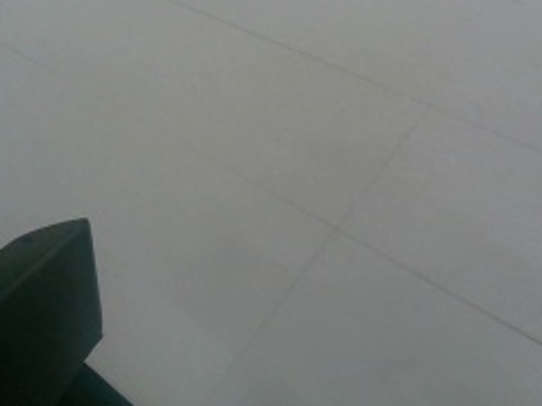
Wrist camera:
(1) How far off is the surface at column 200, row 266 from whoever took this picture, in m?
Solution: 0.226 m
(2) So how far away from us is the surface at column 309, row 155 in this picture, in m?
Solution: 0.254 m
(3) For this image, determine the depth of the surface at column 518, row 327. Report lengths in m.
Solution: 0.192 m
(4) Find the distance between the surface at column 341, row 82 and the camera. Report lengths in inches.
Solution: 11.0 in
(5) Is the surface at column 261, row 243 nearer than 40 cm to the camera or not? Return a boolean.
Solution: True
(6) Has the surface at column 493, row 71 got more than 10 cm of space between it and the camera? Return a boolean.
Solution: True
